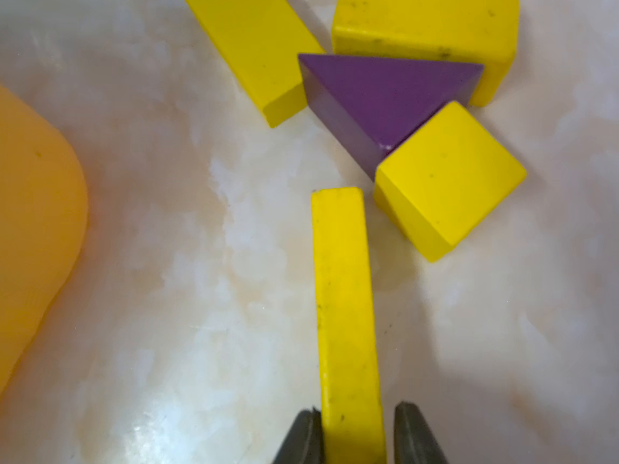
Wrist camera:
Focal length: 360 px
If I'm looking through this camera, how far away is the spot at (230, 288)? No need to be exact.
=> 5 inches
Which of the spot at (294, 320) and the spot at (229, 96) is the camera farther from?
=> the spot at (229, 96)
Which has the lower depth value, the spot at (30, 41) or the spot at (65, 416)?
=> the spot at (65, 416)
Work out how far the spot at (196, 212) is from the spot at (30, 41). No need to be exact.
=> 4 inches
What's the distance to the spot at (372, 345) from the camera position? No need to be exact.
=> 4 inches
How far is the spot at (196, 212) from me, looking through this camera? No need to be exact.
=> 5 inches
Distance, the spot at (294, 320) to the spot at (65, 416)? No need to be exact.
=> 3 inches
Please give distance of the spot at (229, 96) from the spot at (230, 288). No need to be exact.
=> 3 inches
